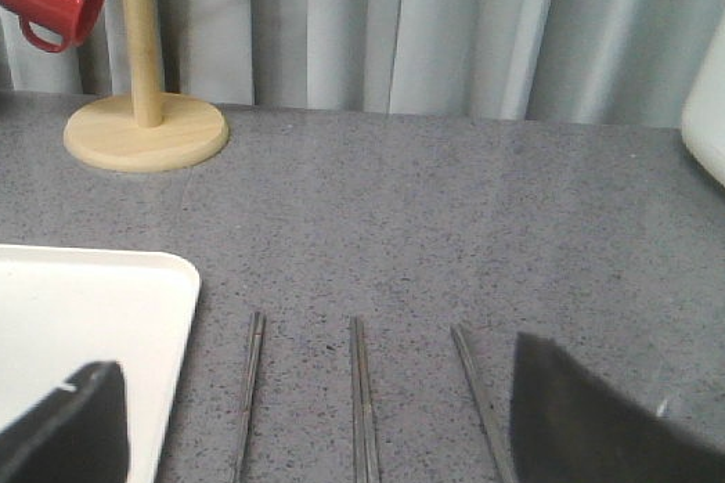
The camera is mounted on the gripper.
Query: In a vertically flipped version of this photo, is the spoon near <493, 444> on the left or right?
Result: right
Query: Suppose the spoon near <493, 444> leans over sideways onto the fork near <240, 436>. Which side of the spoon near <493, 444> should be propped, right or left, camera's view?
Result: left
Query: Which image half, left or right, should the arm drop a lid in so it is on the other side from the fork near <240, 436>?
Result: right
